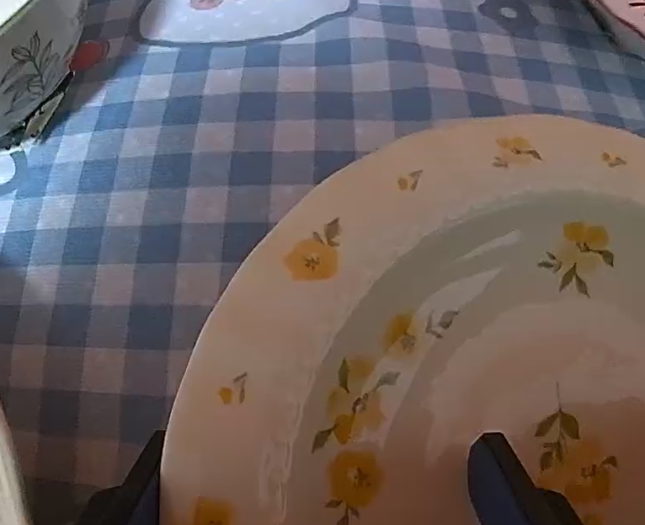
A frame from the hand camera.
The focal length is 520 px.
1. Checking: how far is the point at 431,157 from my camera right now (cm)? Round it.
13 centimeters.
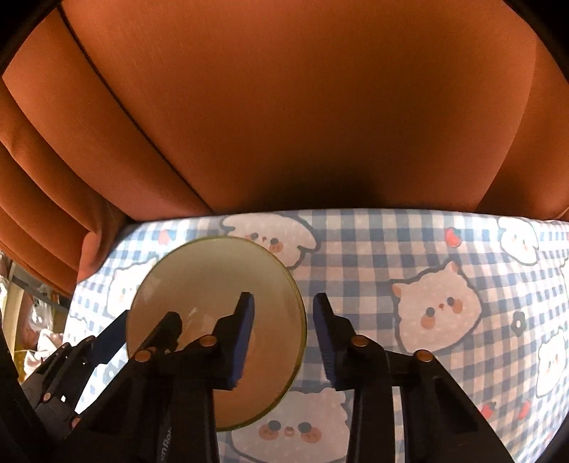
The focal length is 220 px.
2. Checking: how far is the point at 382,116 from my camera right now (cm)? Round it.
13 centimeters.
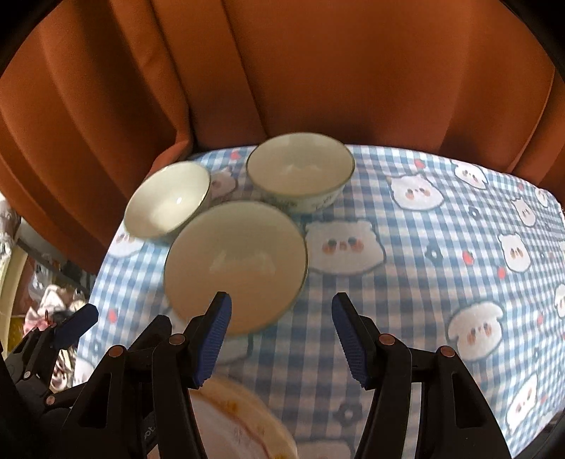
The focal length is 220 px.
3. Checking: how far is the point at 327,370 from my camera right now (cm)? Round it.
18 centimeters.
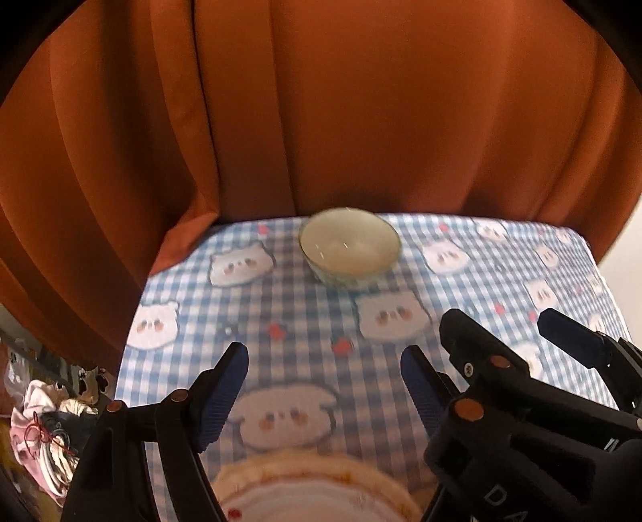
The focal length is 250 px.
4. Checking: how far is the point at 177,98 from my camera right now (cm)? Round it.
19 centimeters.
